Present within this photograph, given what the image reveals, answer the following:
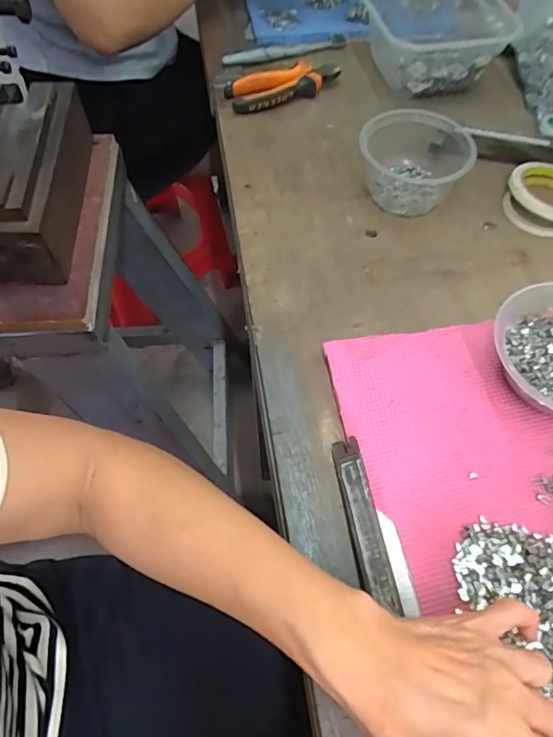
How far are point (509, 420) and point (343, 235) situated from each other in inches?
9.56

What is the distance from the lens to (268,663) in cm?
53.1

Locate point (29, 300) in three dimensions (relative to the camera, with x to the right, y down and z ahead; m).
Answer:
(-0.254, -0.070, 0.523)

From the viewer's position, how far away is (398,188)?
540 millimetres

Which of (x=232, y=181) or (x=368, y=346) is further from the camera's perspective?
(x=232, y=181)

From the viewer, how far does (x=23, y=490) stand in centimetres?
28.7

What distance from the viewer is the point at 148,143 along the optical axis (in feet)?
2.700

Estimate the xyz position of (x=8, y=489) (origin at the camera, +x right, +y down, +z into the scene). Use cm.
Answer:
(-14.7, 6.6, 28.1)

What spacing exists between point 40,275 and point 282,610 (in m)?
0.416

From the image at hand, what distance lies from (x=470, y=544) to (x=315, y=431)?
140 millimetres

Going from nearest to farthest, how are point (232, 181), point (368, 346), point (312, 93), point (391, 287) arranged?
1. point (368, 346)
2. point (391, 287)
3. point (232, 181)
4. point (312, 93)

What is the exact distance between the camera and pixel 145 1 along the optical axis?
629 millimetres

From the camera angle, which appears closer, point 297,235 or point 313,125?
point 297,235

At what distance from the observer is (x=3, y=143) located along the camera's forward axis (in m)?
0.504

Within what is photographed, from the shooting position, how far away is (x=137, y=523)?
30.6cm

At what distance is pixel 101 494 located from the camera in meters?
0.311

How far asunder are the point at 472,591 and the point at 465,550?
26 millimetres

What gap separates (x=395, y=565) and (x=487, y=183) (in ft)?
1.399

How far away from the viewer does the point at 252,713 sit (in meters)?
0.511

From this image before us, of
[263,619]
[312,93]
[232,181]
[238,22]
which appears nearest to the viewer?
[263,619]

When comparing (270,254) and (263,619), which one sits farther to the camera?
(270,254)

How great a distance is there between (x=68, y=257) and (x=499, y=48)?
0.558 meters

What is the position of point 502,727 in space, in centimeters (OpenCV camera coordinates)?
(11.0, 17.5, 24.5)
